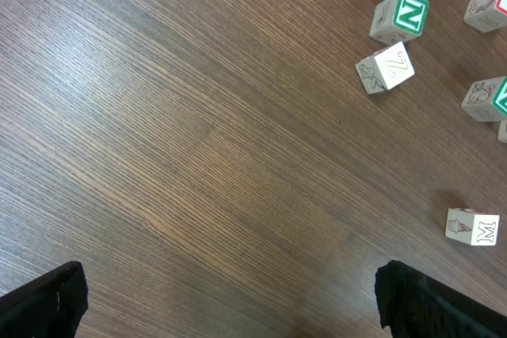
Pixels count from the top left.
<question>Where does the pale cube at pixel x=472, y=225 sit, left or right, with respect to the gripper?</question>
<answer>Measured against the claw, the pale cube at pixel x=472, y=225 lies right.</answer>
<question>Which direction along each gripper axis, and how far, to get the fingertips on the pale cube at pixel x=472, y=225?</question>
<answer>In the end effector's frame, the offset from the fingertips to the pale cube at pixel x=472, y=225 is 223 mm right, 100 mm down and 162 mm forward.</answer>
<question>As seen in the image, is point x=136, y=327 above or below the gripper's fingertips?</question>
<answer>In the image, point x=136, y=327 is below the gripper's fingertips.</answer>
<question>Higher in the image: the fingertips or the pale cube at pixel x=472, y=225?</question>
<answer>The pale cube at pixel x=472, y=225 is higher in the image.</answer>
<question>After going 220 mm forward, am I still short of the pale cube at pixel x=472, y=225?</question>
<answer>no</answer>
